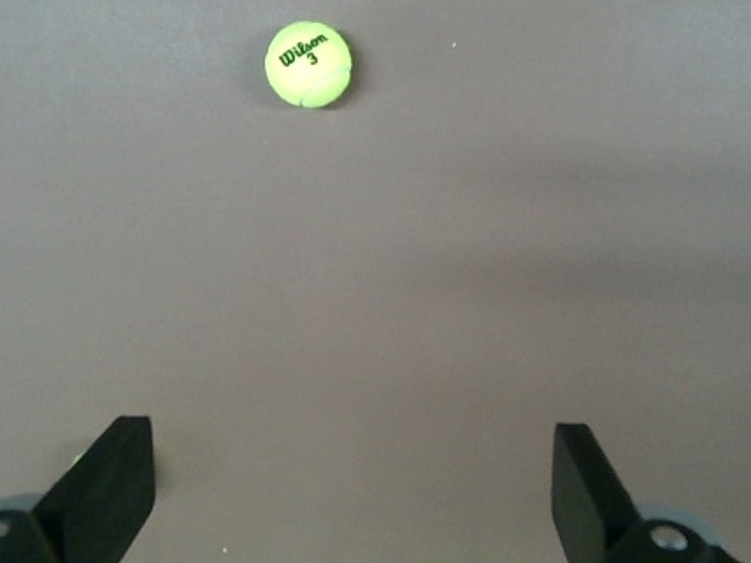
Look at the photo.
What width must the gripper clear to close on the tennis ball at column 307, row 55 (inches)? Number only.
2.6

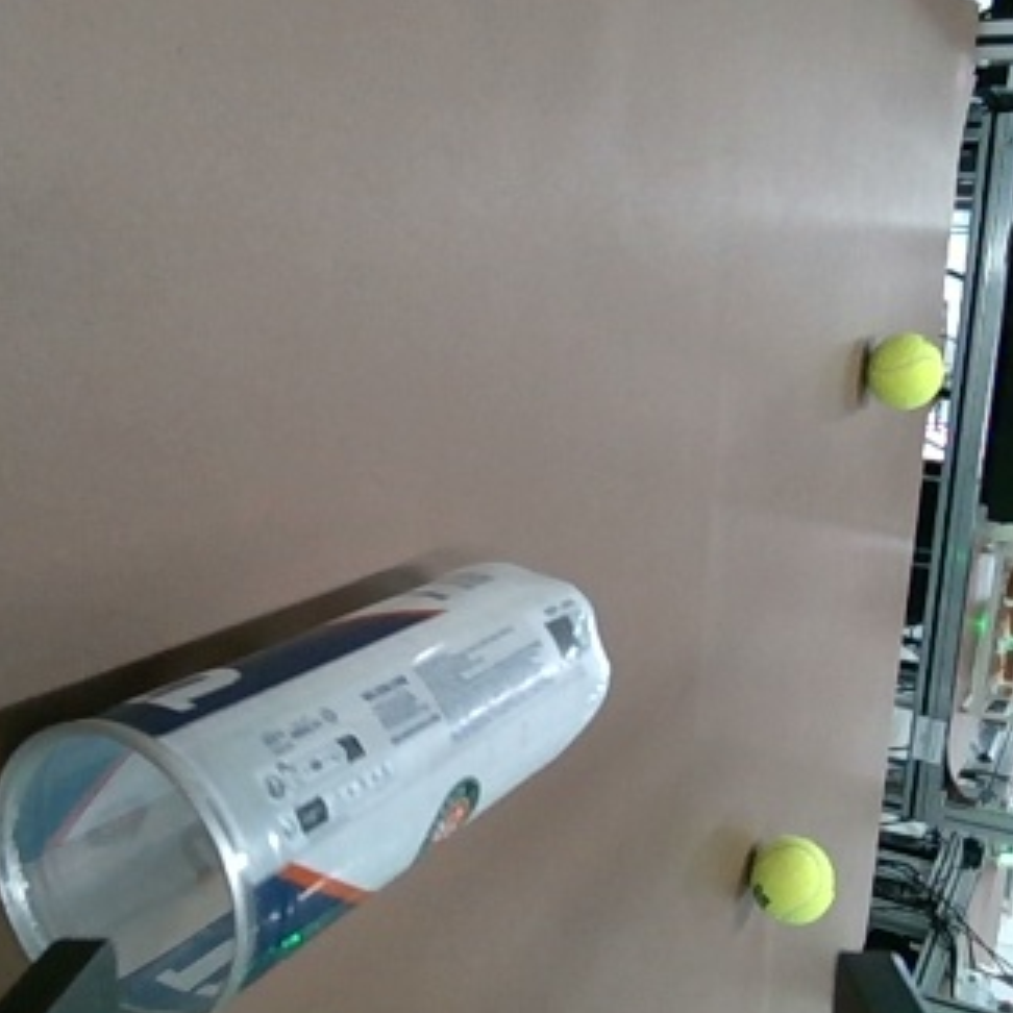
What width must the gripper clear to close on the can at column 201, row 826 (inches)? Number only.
2.7

